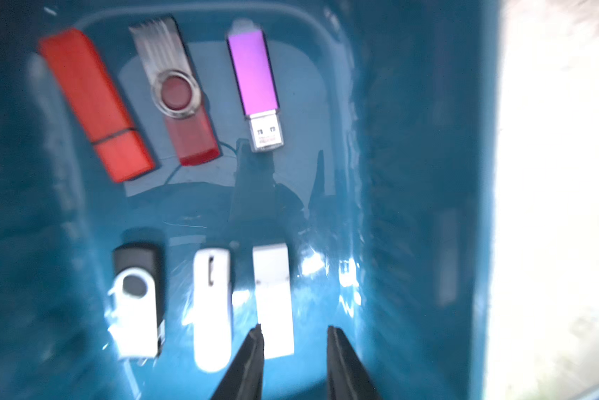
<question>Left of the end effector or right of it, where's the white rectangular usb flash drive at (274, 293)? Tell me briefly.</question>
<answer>Left, no doubt.</answer>
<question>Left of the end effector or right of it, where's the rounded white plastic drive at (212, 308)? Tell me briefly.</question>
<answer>Left, no doubt.</answer>
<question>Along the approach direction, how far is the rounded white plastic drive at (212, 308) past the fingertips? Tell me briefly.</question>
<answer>Approx. 2cm.</answer>
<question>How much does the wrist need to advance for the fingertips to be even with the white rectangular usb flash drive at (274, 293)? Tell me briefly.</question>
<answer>About 3cm.</answer>
